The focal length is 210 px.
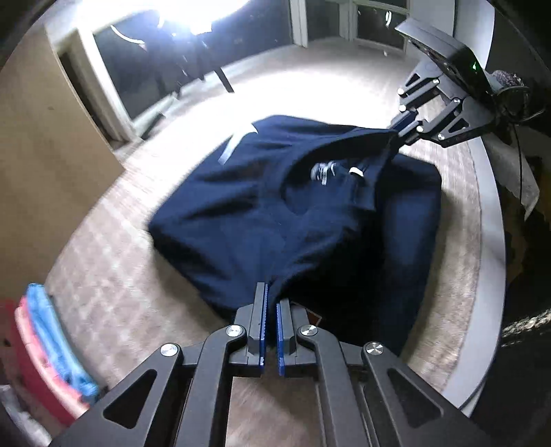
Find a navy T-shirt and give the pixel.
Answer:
(269, 206)

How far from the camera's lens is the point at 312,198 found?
18.6cm

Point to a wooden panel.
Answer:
(41,155)

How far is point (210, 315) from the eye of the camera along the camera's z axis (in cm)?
20.5

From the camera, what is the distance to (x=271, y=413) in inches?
5.80

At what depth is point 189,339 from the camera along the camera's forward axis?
0.192 m
